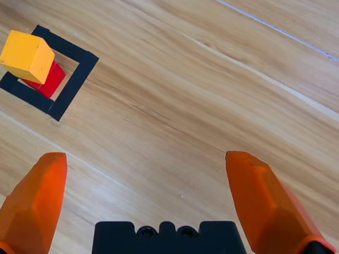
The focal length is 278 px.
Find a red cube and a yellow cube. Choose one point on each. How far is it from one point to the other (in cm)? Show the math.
Red cube: at (51, 81), depth ≈ 34.8 cm
Yellow cube: at (25, 56), depth ≈ 29.4 cm
Gap in the image plane ≈ 1.8 cm
Depth gap = 34.8 − 29.4 = 5.4 cm
Total distance = √(gap in the image plane² + depth gap²) = √(1.8² + 5.4²) = 5.7 cm
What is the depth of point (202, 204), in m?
0.345
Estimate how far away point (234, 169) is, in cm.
13.6
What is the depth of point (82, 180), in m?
0.354
